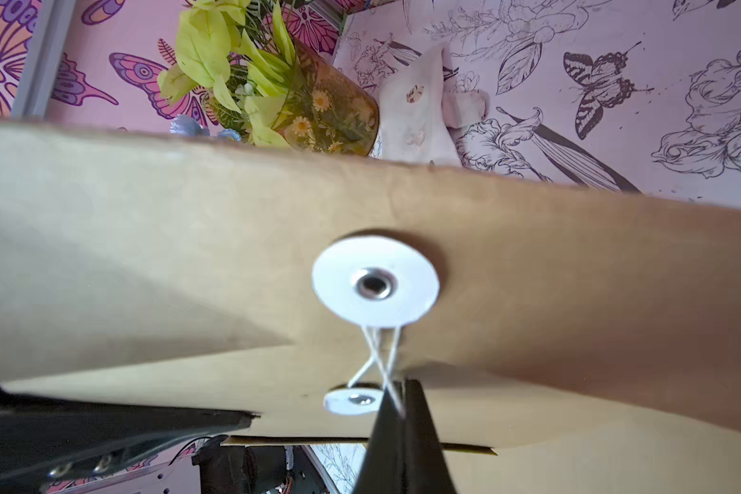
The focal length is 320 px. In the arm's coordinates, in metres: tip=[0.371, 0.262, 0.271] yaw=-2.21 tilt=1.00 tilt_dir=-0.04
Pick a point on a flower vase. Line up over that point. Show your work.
Flower vase: pixel (326, 120)
Going straight down, the gripper lands at: (441, 391)
Error right in the picture ≈ -0.289 m
Error up in the picture ≈ 0.288 m
Picture right, in the arm's axes = (cos(yaw), sin(yaw)) = (cos(-2.21), sin(-2.21)) = (-0.597, -0.803)
Picture up, in the arm's axes = (-sin(yaw), cos(yaw)) = (0.803, -0.597)
Move = error right × picture right + error up × picture up = -0.289 × (-0.597, -0.803) + 0.288 × (0.803, -0.597) = (0.404, 0.060) m
Target = tip + move = (0.371, 0.262) + (0.404, 0.060) = (0.775, 0.322) m
Distance to move = √(0.404² + 0.060²) = 0.408 m
Already lined up (within 0.02 m)? 0.408 ≥ 0.02, so no
